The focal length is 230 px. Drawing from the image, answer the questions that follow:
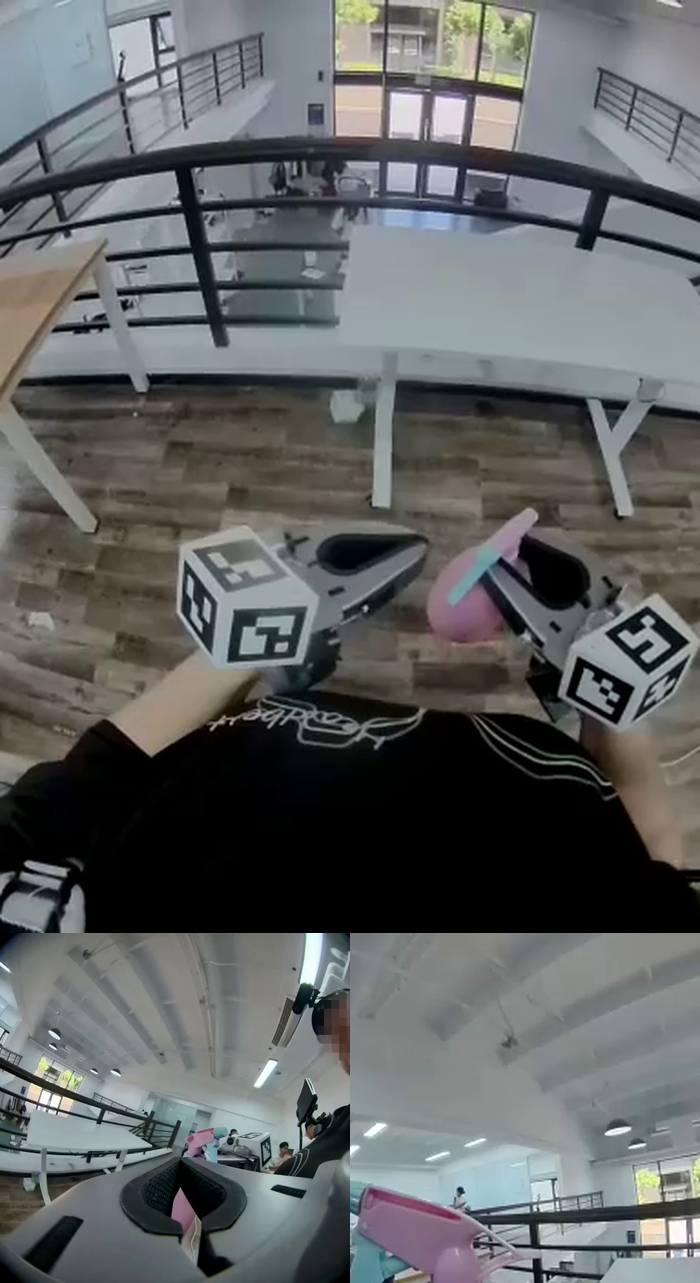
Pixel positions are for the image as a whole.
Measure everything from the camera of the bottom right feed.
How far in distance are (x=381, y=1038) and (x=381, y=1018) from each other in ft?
1.037

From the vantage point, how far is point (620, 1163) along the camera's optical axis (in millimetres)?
7847

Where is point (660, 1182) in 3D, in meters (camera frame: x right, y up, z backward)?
(4.581, -2.164, -7.276)

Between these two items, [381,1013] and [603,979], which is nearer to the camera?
[381,1013]

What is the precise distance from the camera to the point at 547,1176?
6.829 meters

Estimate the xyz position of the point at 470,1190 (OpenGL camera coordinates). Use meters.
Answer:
(-1.627, -2.499, -6.696)

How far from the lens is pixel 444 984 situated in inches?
115.46

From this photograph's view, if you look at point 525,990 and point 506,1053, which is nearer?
point 525,990

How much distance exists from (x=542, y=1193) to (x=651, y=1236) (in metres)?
4.083

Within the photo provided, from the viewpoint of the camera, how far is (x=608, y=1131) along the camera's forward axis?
15.657 ft

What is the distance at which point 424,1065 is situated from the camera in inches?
127.58

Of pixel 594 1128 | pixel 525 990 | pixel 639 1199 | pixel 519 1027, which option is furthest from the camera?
pixel 594 1128

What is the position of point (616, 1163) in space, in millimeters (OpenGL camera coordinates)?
(3171, -1769, -7899)

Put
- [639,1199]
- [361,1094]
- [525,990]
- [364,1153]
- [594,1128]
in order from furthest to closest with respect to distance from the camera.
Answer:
[594,1128] → [639,1199] → [364,1153] → [525,990] → [361,1094]

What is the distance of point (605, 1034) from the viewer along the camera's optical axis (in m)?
4.765

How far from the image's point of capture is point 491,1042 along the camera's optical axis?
14.308ft

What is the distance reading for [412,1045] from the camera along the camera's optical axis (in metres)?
3.141

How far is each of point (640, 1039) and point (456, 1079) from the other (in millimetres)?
3837

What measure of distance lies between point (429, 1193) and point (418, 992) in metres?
6.810

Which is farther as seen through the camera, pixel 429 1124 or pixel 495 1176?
pixel 495 1176

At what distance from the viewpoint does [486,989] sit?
313.9cm

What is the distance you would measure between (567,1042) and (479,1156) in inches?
166.16

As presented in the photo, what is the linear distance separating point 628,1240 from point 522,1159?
15.226 ft
